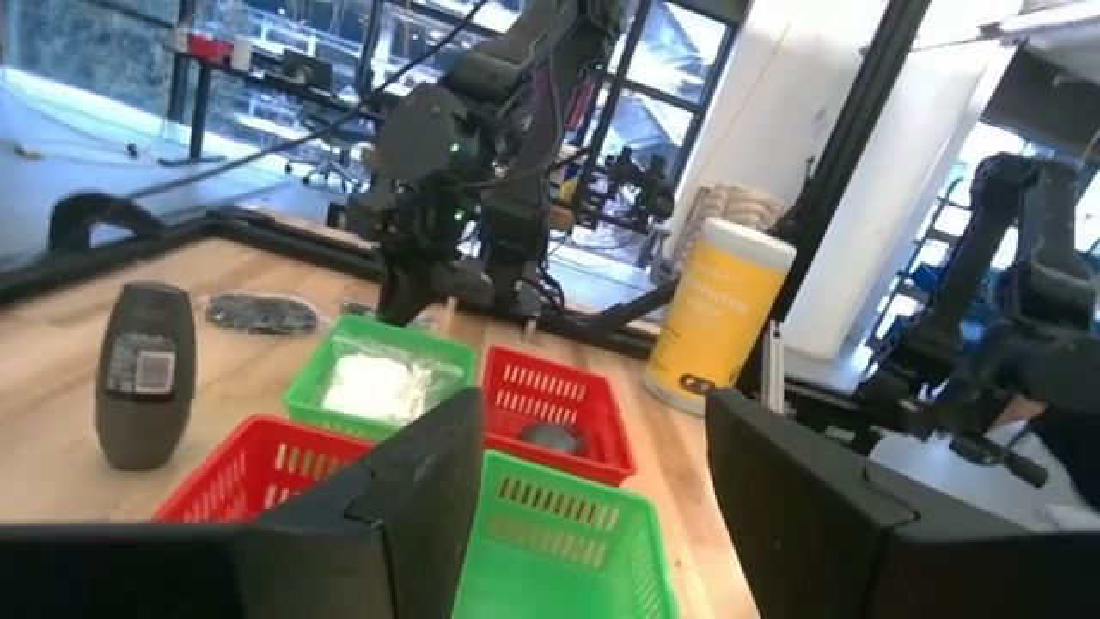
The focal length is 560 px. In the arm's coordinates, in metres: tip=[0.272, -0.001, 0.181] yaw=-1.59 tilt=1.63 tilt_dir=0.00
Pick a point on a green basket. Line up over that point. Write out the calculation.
Green basket: pixel (568, 549)
Spot straight below the gripper: below the image
Error right in the image ~ 0.057 m
Error up in the image ~ 0.194 m
Image right, in the arm's axes = (cos(yaw), sin(yaw)) = (cos(-1.59), sin(-1.59)) = (-0.019, -1.000)
Image up, in the arm's axes = (-sin(yaw), cos(yaw)) = (1.000, -0.019)
Move = error right * image right + error up * image up = 0.057 * (-0.019, -1.000) + 0.194 * (1.000, -0.019) = (0.193, -0.061) m
Goal = tip + move = (0.272, -0.001) + (0.193, -0.061) = (0.465, -0.062) m
Distance to move = sqrt(0.193**2 + (-0.061)**2) = 0.202 m
Lined up already (within 0.02 m)? 0.202 >= 0.02, so no
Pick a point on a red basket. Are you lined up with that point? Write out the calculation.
Red basket: pixel (540, 392)
Spot straight below the gripper: below the image
Error right in the image ~ 0.028 m
Error up in the image ~ 0.370 m
Image right, in the arm's axes = (cos(yaw), sin(yaw)) = (cos(-1.59), sin(-1.59)) = (-0.019, -1.000)
Image up, in the arm's axes = (-sin(yaw), cos(yaw)) = (1.000, -0.019)
Move = error right * image right + error up * image up = 0.028 * (-0.019, -1.000) + 0.370 * (1.000, -0.019) = (0.369, -0.035) m
Goal = tip + move = (0.272, -0.001) + (0.369, -0.035) = (0.641, -0.036) m
Distance to move = sqrt(0.369**2 + (-0.035)**2) = 0.371 m
Lined up (within 0.02 m)? 0.371 >= 0.02, so no
